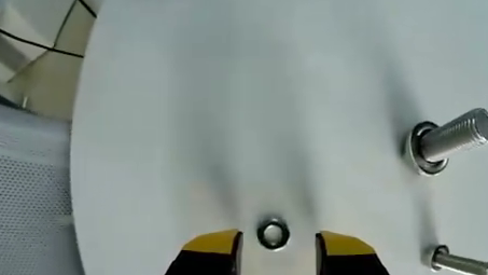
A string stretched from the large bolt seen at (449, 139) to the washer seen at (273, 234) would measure 11 centimetres.
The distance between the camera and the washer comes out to 13 centimetres.
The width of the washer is 2 centimetres.
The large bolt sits 9 centimetres from the camera.
